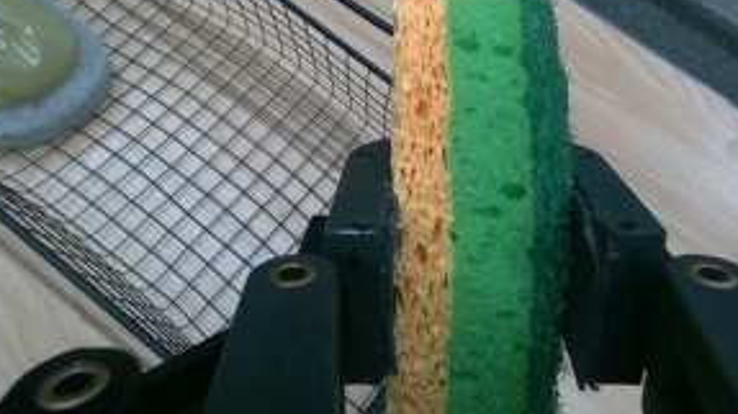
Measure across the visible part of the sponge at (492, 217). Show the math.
Actual span ≈ 2.4 cm
Edge pixels: (401, 216), (563, 218)
Span in the image = √((563 - 401)² + (218 - 216)²) = 162 px
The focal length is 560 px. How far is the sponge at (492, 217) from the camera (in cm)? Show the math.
Distance from the camera = focal length × actual span / span in the image = 560 × 2.4 / 162 = 8.3 cm
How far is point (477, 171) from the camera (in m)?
0.081
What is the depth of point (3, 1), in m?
0.271
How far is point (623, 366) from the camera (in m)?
0.079
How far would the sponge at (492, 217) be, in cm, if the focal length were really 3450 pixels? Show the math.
Distance from the camera = focal length × actual span / span in the image = 3450 × 2.4 / 162 = 51.1 cm
